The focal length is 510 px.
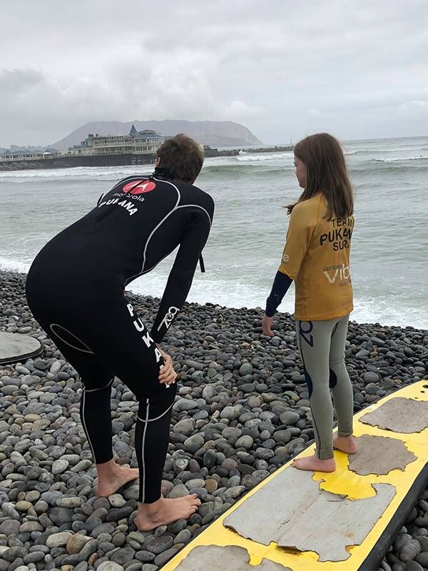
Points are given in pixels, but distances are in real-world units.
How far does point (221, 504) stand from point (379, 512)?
832 mm

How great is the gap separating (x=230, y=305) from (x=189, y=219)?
5843mm

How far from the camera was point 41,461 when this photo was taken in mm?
3303

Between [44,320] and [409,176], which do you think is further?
[409,176]

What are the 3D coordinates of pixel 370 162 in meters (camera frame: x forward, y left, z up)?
(38.75, -11.95, 9.39)

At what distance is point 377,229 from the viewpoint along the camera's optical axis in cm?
1428

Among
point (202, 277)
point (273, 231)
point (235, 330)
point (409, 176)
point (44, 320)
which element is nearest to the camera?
point (44, 320)

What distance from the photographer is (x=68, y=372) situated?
15.5ft

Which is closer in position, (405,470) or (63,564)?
(63,564)

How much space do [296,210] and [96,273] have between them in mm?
1010

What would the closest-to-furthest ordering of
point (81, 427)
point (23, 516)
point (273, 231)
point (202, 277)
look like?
point (23, 516) < point (81, 427) < point (202, 277) < point (273, 231)

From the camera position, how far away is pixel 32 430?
3.73 m

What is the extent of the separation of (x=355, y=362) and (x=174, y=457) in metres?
2.27

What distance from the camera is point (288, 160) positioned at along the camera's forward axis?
52844mm

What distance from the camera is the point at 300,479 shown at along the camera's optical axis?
2.85 meters

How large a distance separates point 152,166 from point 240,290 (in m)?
62.5

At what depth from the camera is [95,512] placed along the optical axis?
110 inches

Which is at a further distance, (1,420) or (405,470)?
(1,420)

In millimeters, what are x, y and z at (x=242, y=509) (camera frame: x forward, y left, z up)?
(2621, -145, -1158)

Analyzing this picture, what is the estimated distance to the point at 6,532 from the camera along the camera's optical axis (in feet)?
8.73

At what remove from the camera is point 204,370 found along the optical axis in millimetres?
4688

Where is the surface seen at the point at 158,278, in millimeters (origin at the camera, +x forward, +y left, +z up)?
(10250, 1116, 151)

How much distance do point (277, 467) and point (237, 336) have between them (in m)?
2.67
